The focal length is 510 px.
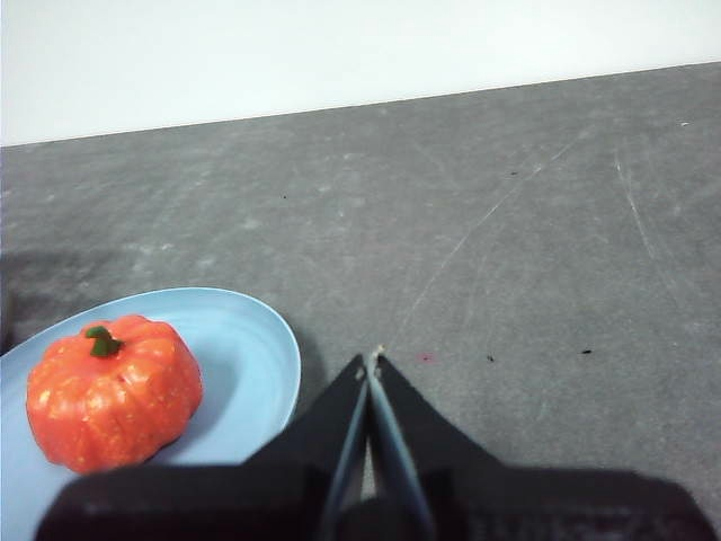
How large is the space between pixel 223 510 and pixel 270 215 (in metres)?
0.437

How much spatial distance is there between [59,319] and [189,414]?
0.609 ft

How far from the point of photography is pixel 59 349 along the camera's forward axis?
252 millimetres

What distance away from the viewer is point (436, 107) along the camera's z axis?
26.59 inches

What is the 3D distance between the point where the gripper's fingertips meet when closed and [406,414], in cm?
3.9

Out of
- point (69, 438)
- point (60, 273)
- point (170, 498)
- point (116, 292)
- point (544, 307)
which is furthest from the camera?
point (60, 273)

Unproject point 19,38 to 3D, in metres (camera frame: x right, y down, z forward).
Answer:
(-0.484, -0.319, 0.699)

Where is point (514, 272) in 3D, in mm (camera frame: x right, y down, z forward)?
(101, 2, 354)

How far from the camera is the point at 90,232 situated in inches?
19.39

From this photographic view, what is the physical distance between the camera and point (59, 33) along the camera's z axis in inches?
27.36

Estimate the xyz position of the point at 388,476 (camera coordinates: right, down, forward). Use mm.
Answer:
(4, 39, 97)

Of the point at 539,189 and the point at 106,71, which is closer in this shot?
the point at 539,189

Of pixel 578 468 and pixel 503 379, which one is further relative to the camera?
pixel 503 379

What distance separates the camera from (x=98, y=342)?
9.61 inches

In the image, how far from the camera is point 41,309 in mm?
392

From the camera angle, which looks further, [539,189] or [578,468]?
[539,189]

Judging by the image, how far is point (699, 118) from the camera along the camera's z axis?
1.731 ft

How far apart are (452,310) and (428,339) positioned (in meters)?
0.030

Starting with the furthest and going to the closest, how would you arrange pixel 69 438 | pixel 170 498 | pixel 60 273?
pixel 60 273, pixel 69 438, pixel 170 498

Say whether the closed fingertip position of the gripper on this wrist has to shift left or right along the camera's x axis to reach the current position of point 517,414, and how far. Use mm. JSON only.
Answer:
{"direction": "right", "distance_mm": 75}

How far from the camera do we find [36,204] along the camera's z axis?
22.54 inches

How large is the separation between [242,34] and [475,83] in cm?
32.7

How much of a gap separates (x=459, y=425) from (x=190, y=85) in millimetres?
657

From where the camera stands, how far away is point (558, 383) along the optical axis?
270 millimetres

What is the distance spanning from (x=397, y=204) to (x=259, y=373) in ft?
0.726

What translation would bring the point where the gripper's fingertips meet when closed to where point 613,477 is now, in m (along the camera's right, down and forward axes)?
(0.027, -0.003, -0.077)

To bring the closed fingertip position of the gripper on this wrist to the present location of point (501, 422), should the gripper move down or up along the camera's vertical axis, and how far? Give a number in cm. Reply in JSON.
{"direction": "down", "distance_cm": 5.1}
